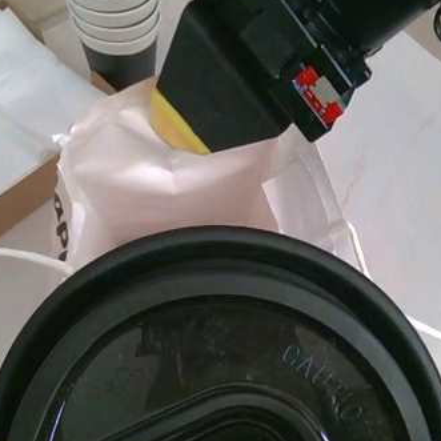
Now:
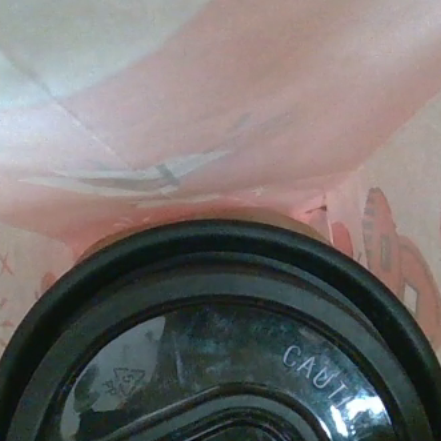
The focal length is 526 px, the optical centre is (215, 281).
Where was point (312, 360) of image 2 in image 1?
moved
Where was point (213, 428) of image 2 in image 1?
moved
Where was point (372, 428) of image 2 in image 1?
moved
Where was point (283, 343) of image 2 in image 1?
moved
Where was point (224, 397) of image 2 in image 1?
moved
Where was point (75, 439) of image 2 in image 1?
moved
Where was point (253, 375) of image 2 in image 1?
moved
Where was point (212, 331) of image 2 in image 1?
moved
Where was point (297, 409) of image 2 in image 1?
moved
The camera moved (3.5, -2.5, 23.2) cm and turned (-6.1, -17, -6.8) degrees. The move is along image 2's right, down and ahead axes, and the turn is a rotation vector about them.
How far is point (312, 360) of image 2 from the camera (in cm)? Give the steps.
In image 1: it moved, so can't triangulate
Depth by eye ≈ 8.8 cm
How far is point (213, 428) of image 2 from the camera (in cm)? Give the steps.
In image 1: it moved, so can't triangulate
Depth by eye ≈ 8.7 cm
